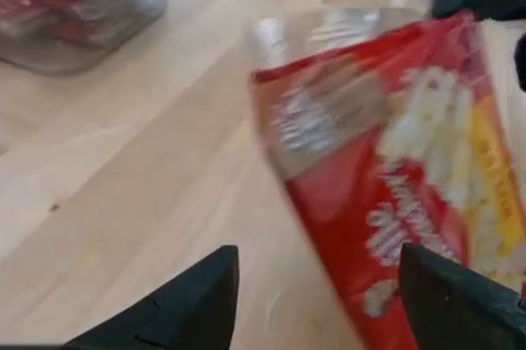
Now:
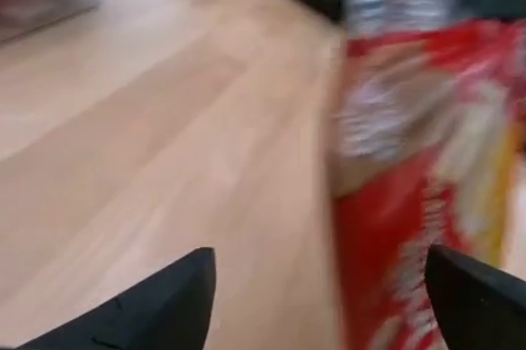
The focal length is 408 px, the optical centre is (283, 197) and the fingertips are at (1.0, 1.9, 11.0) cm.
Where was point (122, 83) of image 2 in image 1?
[189, 82]
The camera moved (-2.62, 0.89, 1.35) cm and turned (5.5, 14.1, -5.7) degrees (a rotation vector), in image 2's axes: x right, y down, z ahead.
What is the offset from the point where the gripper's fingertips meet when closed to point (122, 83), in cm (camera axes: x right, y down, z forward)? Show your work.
In image 1: (189, 82)
Lens distortion: small
Corrected for the turn = (189, 82) rotated by (-5.5, -14.1, 5.7) degrees = (90, 101)
Disparity in x = 90 - 122 = -32 px
Pixels from centre = 90 - 283 = -193 px
Depth = (focal length * move right - pixels from centre * move ahead) / disparity = (408 * (-2.62) - (-193) * 1.35) / (-32) = (-1068.96 - (-260.55)) / (-32) = -808.41 / (-32) = 25.3 cm
Right of the camera = (x - centre x) * depth / focal length = (122 - 283) * 25.3 / 408 = -10.0 cm
Down from the camera = (y - centre y) * depth / focal length = (83 - 197) * 25.3 / 408 = -7.1 cm
Offset = (right, down, depth) - fingertips = (-10.0, -7.1, 25.3) - (1.0, 1.9, 11.0) = (-11.0, -9.0, 14.3) cm
Would closing now pinch that exact spot? no
